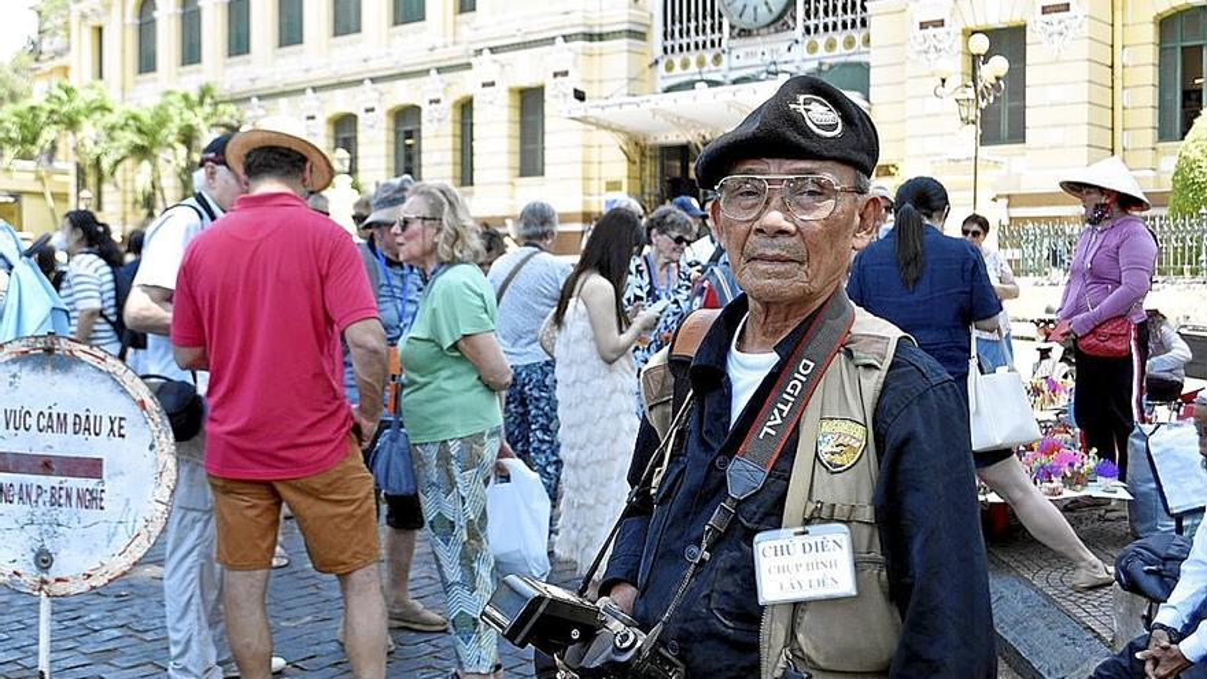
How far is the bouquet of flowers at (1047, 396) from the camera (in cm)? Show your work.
Edges: (1029, 393), (1072, 393)
Physical size ≈ 31.9 cm
Apparent size = 1072 − 1029 = 43 px
Focal length ≈ 1260 px
Distance = focal length × physical size ÷ apparent size = 1260 × 31.9 ÷ 43 = 934.7 cm
